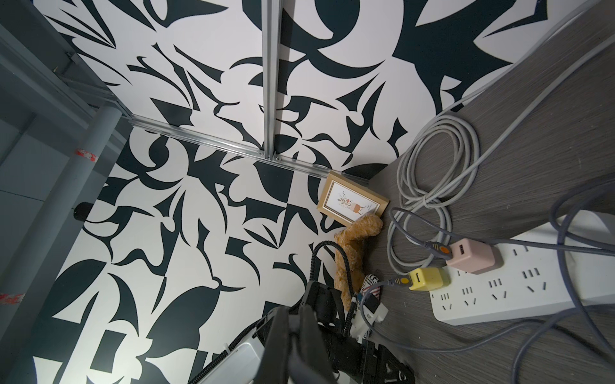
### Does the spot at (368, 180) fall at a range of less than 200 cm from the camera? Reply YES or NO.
YES.

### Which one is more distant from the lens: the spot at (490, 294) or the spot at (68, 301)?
The spot at (68, 301).

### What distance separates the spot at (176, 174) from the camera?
Approx. 78.5 cm.

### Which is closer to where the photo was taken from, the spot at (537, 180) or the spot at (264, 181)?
The spot at (537, 180).

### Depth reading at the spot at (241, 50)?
Approx. 45.4 cm.

